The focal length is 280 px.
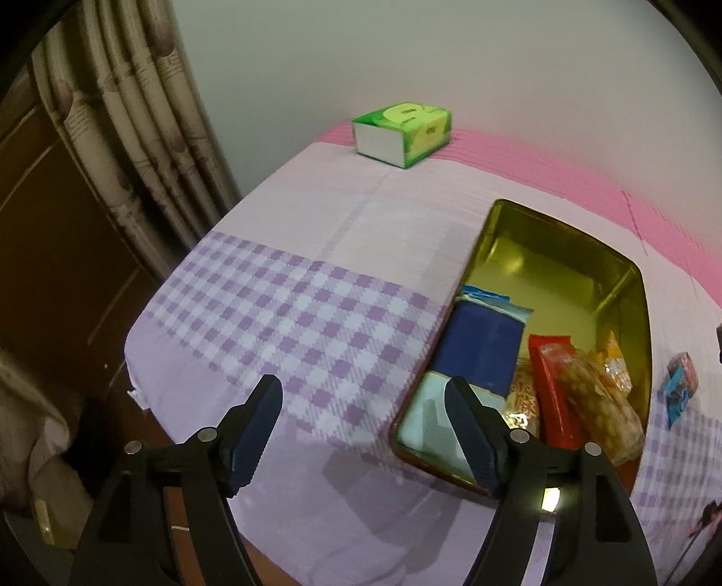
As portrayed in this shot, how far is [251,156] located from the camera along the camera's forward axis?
72.0cm

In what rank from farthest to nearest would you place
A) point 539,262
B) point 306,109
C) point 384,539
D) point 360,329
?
1. point 306,109
2. point 539,262
3. point 360,329
4. point 384,539

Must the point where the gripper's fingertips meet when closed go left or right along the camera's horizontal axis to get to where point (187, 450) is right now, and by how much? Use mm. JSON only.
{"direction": "left", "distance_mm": 52}

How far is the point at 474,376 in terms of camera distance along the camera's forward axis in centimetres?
15.2

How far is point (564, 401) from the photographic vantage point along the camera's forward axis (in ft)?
0.461

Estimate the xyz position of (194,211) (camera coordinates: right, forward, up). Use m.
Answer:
(-0.562, 0.766, 0.313)

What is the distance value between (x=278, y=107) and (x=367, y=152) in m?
0.383

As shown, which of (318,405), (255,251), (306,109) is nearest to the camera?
(318,405)

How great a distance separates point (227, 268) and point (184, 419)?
16.3 cm

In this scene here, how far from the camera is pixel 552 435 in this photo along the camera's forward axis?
5.35 inches

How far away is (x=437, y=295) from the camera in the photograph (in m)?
0.228

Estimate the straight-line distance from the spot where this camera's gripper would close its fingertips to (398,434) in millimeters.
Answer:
40

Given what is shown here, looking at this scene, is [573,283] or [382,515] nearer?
[382,515]

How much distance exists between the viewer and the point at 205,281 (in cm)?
26.9

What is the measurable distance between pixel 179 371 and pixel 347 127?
19.38 inches

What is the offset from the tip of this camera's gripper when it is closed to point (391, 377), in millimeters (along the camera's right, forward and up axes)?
(20, 64, -17)

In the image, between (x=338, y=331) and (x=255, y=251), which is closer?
(x=338, y=331)

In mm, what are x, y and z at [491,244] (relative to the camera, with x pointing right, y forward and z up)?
(128, 253, 62)

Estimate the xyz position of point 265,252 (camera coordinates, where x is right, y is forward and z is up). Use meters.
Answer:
(-0.104, 0.280, 0.057)

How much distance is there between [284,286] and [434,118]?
318 millimetres

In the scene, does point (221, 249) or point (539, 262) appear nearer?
point (539, 262)

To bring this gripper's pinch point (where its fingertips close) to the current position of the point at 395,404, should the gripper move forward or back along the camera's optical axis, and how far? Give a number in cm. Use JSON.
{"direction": "forward", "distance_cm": 5.4}

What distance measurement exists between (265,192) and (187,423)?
1.003 ft

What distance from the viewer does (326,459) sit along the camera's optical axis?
0.549 feet

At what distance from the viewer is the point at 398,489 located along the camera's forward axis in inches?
5.99

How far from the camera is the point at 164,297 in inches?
10.37

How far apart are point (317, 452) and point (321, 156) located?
404 millimetres
